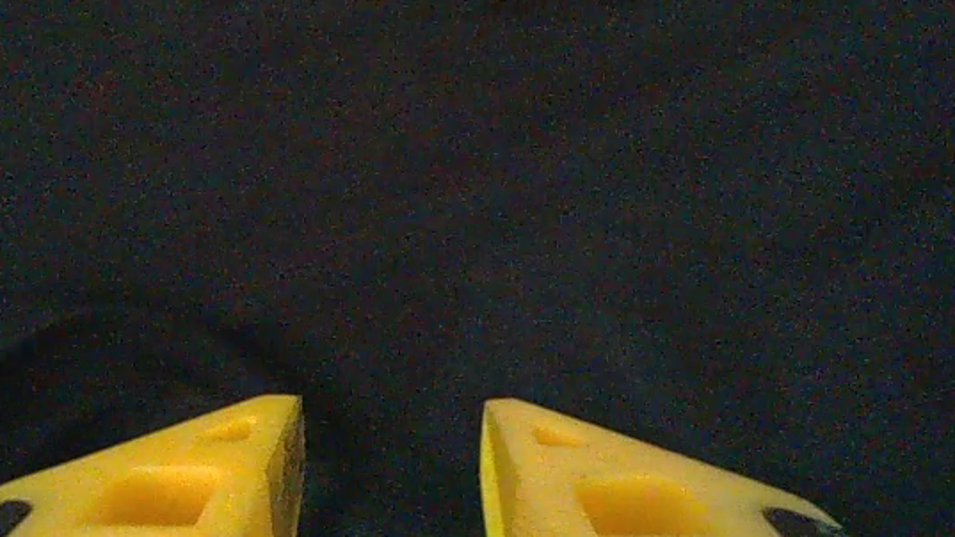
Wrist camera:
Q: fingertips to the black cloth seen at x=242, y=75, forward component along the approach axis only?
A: 99 mm more.
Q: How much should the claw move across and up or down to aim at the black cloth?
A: Correction is 38 mm to the left and 17 mm up.
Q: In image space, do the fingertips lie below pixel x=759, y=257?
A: Yes.
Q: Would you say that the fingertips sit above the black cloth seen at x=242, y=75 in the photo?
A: No.
